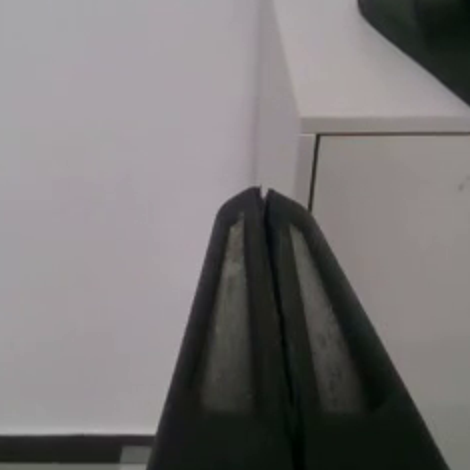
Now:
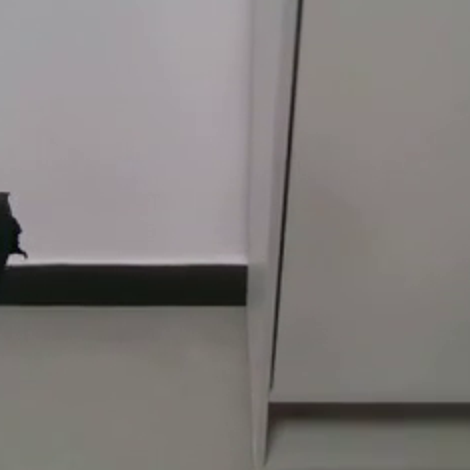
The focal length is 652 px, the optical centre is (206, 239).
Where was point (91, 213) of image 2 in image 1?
[106, 398]
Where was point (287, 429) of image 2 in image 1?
out of view
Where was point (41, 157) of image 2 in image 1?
[64, 361]
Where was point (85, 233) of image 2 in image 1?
[100, 411]
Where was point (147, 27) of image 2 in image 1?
[160, 278]
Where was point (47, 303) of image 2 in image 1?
[65, 461]
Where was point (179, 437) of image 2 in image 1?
out of view
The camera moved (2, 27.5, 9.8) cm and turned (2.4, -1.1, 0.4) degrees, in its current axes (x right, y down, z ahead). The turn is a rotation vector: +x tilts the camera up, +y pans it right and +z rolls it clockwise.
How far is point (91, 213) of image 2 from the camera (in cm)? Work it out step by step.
In image 1: (106, 398)
Lens distortion: small
Corrected for the turn = (106, 398) rotated by (-2.4, 1.1, -0.4) degrees = (119, 427)
Parallax in y = 427 − 213 = 214 px
Pixels from centre = 427 − 239 = 188 px
Depth = (focal length × move down − pixels from centre × move ahead) ÷ parallax = (652 × 27.5 − 188 × 9.8) ÷ 214 = (17930 − 1842.4) ÷ 214 = 16087.6 ÷ 214 = 75.2 cm
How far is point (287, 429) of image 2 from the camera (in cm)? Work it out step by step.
In image 1: out of view, so can't triangulate
Depth by eye ≈ 67.1 cm
